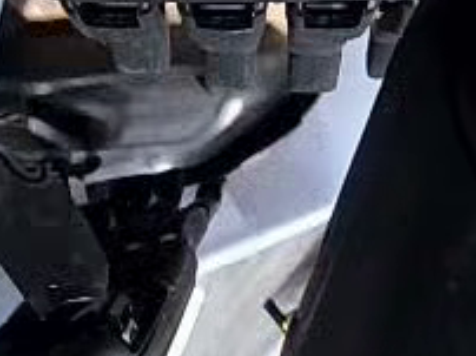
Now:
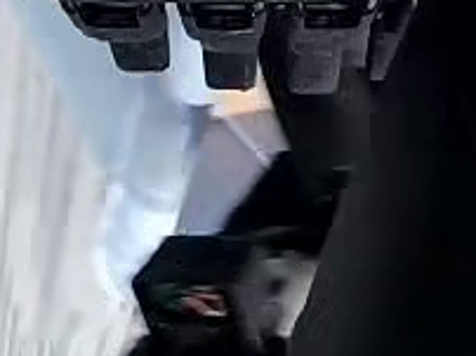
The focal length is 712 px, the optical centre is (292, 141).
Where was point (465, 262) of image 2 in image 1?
on the gripper
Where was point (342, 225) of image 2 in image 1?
on the gripper
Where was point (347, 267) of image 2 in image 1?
on the gripper
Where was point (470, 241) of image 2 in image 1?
on the gripper
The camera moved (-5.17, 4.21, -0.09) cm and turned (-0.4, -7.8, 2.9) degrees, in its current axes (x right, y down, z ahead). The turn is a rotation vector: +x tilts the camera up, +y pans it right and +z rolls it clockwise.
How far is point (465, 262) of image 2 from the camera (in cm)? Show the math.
Same point in image 1: it moves with the camera, so can't triangulate
Depth by eye ~ 6.2 cm
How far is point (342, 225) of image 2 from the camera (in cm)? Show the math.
Same point in image 1: it moves with the camera, so can't triangulate
Depth by eye ~ 7.3 cm
